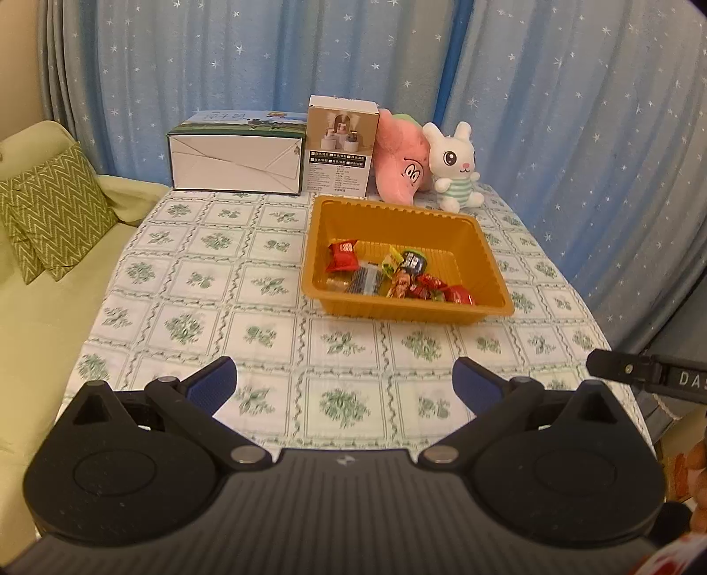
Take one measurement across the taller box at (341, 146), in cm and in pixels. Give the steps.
Actual size ≈ 12.5 cm
Edges: (306, 142), (372, 150)
Apparent size = √((372 - 306)² + (150 - 142)²) = 66 px
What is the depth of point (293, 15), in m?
0.675
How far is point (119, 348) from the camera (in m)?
0.324
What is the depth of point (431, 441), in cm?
30.6
